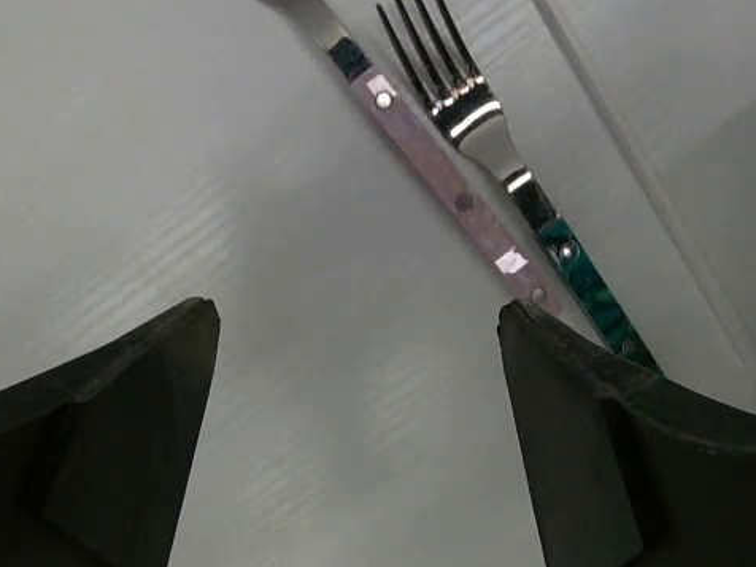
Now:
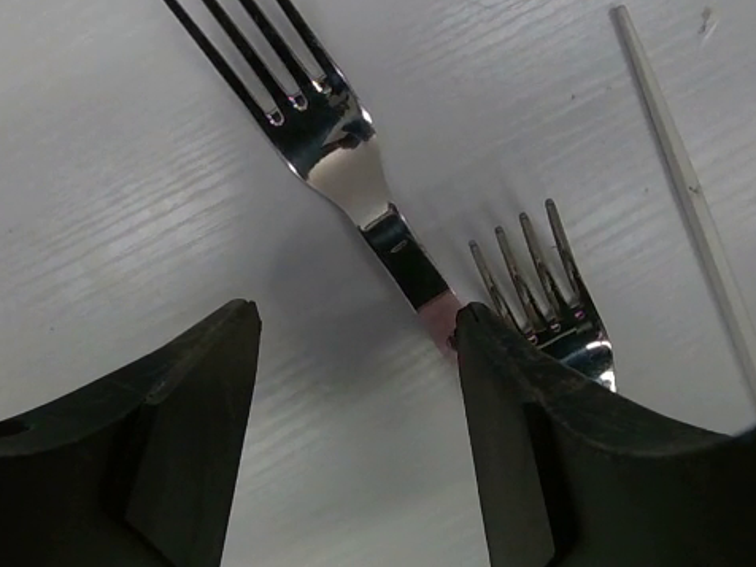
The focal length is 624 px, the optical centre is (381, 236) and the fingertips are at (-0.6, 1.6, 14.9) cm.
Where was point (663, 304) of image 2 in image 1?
[535, 75]
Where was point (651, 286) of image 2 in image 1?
[524, 61]
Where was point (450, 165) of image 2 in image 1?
out of view
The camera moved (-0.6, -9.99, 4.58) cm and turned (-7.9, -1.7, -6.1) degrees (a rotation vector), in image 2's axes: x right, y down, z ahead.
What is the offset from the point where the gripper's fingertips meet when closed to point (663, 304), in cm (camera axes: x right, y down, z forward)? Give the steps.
In image 1: (535, 75)
Lens distortion: small
With the camera's turn undone = (535, 75) rotated by (7.9, 1.7, 6.1) degrees = (584, -3)
Shift in y = -3 - 304 = -307 px
Pixels from centre = -3 - 236 = -239 px
Depth = (focal length × move down - pixels from centre × move ahead) / shift = (624 × (-9.99) - (-239) × 4.58) / (-307) = (-6233.76 - (-1094.62)) / (-307) = -5139.14 / (-307) = 16.7 cm
Right of the camera = (x - centre x) × depth / focal length = (663 - 381) × 16.7 / 624 = 7.5 cm
Down from the camera = (y - centre y) × depth / focal length = (304 - 236) × 16.7 / 624 = 1.8 cm
From the fingertips = (right, down, depth) - fingertips = (7.5, 1.8, 16.7) - (-0.6, 1.6, 14.9) = (8.1, 0.2, 1.8) cm
Between the fingers? no
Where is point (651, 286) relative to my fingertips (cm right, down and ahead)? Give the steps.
In image 1: (524, 61)
Lens distortion: small
With the camera's turn undone = (524, 61) rotated by (7.9, 1.7, 6.1) degrees = (575, -19)
Shift in y = -19 - 286 = -305 px
Pixels from centre = -19 - 236 = -255 px
Depth = (focal length × move down - pixels from centre × move ahead) / shift = (624 × (-9.99) - (-255) × 4.58) / (-305) = (-6233.76 - (-1167.9)) / (-305) = -5065.86 / (-305) = 16.6 cm
Right of the camera = (x - centre x) × depth / focal length = (651 - 381) × 16.6 / 624 = 7.2 cm
Down from the camera = (y - centre y) × depth / focal length = (286 - 236) × 16.6 / 624 = 1.3 cm
From the fingertips = (right, down, depth) - fingertips = (7.2, 1.3, 16.6) - (-0.6, 1.6, 14.9) = (7.8, -0.3, 1.7) cm
Between the fingers? no
